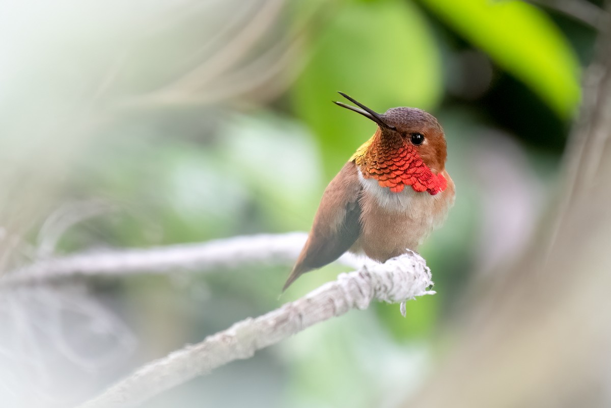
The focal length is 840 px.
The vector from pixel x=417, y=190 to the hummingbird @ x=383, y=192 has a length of 0.010 meters.
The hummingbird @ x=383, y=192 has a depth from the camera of 0.246 meters.
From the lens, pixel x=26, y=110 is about 0.312 meters away.
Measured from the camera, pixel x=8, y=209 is 0.297 meters away.
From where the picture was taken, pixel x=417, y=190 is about 0.245 meters away.
